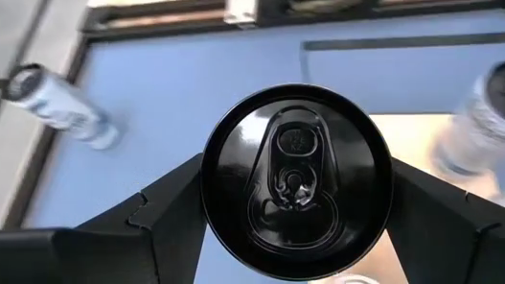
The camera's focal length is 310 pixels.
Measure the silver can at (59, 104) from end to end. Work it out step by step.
Real span: about 15.9 cm
Edge pixels: (13, 76), (116, 139)
Span in pixels = sqrt((116 - 13)^2 + (139 - 76)^2) = 121 px
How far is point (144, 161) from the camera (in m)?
0.47
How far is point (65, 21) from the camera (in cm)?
194.2
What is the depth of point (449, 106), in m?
0.42
